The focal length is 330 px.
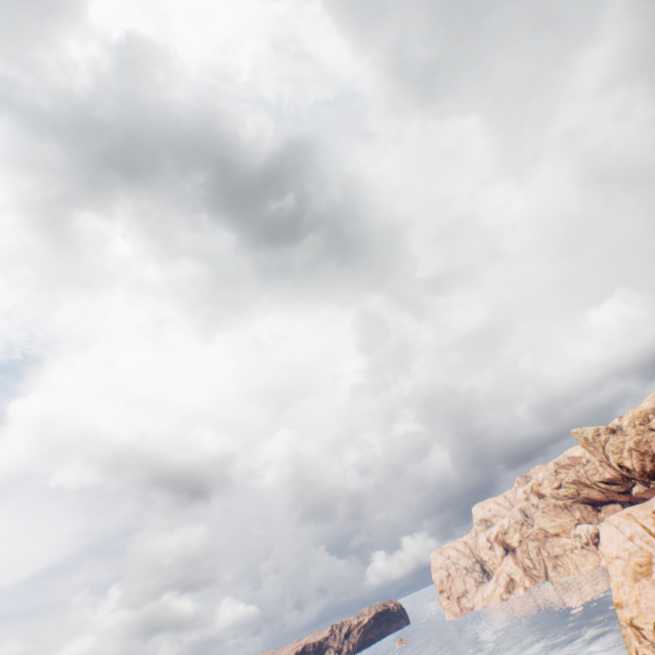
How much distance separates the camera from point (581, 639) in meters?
75.9

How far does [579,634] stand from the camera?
79.1 meters

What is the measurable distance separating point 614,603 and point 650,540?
1373 cm

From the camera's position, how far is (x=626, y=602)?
57.8 metres

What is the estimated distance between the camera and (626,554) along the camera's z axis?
60.2m

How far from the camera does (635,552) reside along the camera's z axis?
5875cm

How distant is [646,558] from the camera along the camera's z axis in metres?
56.8

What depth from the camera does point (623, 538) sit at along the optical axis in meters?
61.2

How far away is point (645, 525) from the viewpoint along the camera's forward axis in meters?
57.2

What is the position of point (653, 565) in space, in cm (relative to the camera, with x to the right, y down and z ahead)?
(5583, 4076, 5609)

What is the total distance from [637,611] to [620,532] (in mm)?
11742

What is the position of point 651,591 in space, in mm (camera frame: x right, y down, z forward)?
(54800, 44585, 55406)

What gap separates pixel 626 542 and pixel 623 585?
7.17 metres

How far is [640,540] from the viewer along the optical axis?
192 ft

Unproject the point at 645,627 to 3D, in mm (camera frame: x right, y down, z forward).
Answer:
(53125, 50216, 54750)
